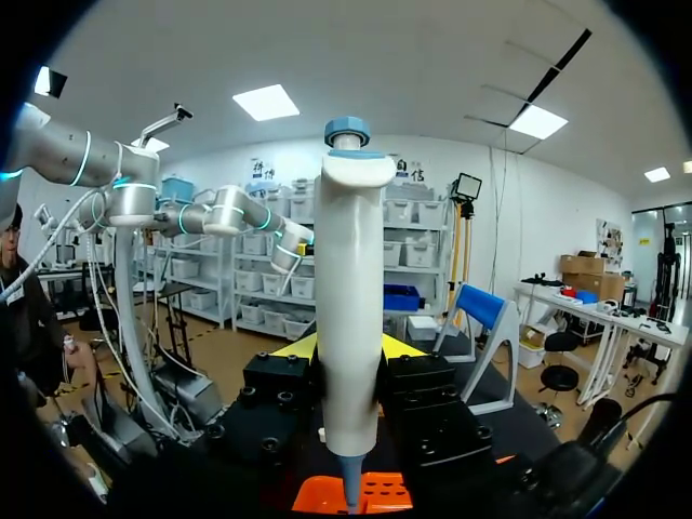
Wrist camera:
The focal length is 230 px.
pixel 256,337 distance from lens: 7.8 ft.
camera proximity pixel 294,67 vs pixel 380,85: Pixel 294,67.
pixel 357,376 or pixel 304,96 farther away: Pixel 304,96.
